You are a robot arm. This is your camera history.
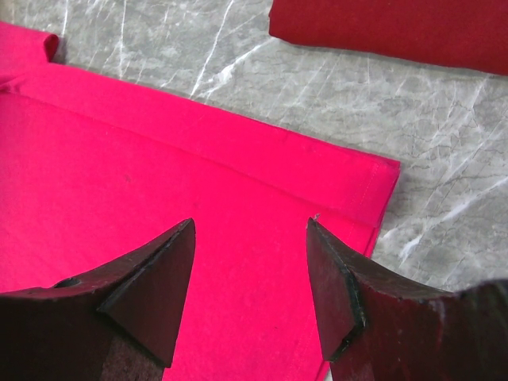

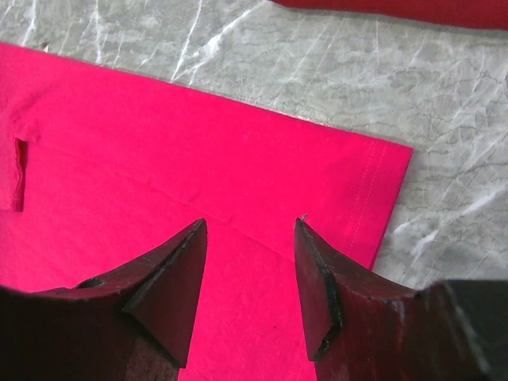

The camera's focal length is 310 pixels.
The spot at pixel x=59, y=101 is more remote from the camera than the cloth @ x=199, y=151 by 77 millimeters.
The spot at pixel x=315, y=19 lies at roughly 217 millimeters from the camera.
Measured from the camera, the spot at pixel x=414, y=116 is 193 millimeters away.
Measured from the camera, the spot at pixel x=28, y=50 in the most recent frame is 363 millimeters away.
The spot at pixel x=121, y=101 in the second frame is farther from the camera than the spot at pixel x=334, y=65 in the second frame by 84 millimeters.
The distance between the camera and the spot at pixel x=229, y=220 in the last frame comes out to 253 millimeters.
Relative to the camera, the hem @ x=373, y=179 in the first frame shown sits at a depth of 229 millimeters.
